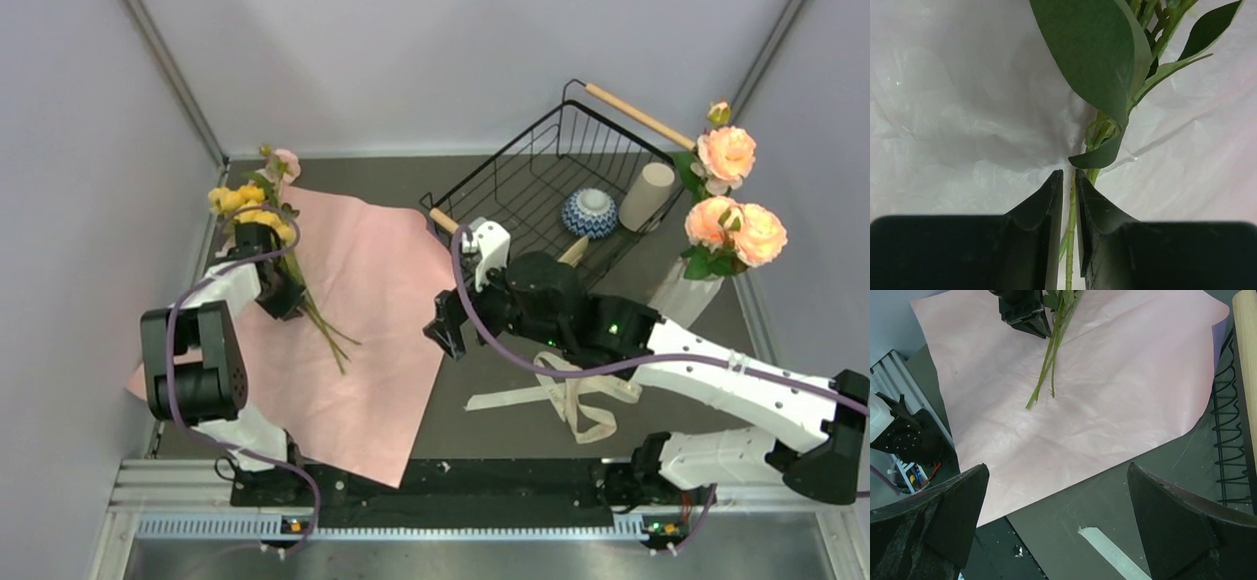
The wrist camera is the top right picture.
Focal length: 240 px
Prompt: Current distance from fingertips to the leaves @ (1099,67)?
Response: 7.7 centimeters.

